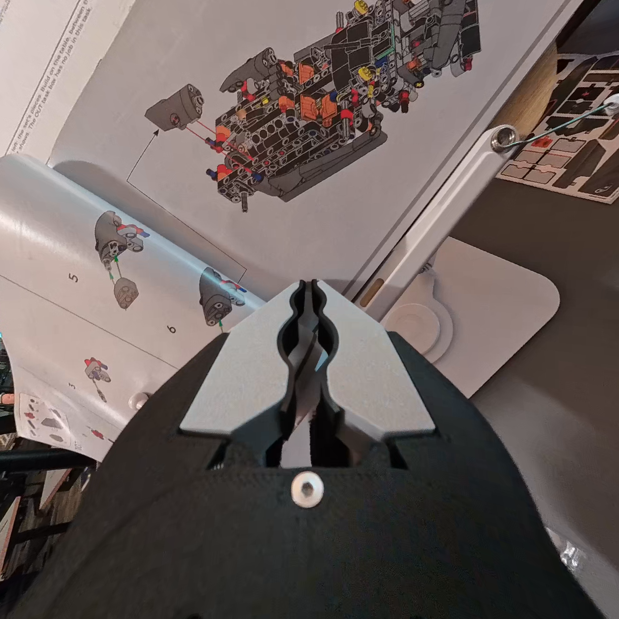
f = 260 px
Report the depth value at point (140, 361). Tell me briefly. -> Somewhere near 15.0cm.
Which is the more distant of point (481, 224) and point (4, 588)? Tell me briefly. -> Point (4, 588) is further away.
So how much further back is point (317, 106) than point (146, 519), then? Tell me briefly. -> 9.4cm.
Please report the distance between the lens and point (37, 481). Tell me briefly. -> The camera is 376.3cm from point (37, 481).
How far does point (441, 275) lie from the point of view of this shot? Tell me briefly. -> Somewhere near 30.0cm.
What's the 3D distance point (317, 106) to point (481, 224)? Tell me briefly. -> I'd say 24.5cm.
